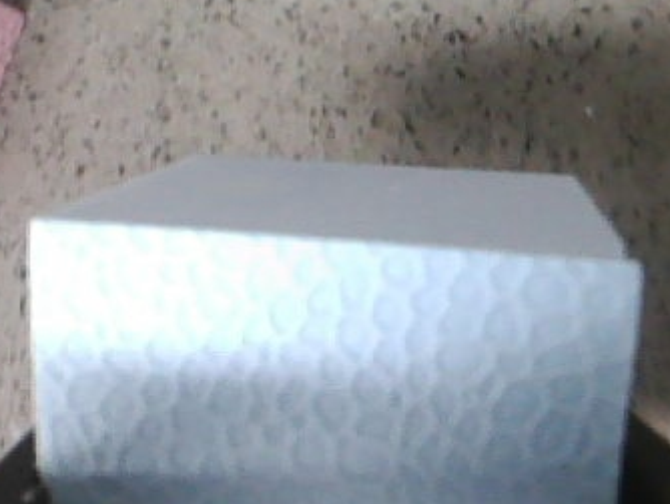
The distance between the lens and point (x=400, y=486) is 9.9 cm.
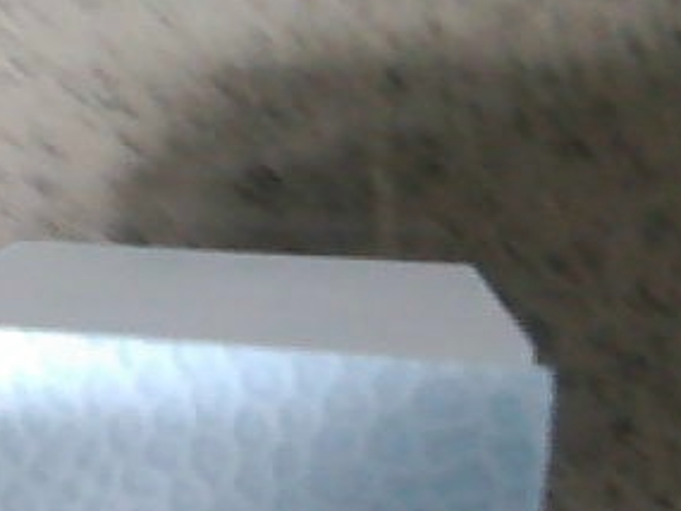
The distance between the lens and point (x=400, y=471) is 9.5 cm.
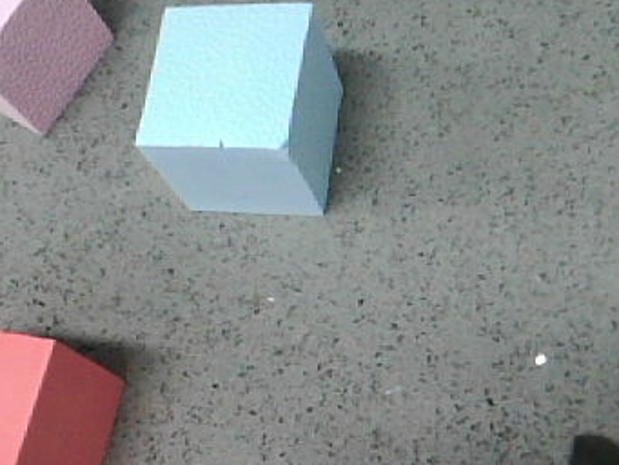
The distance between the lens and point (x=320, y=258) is 35.9 cm.
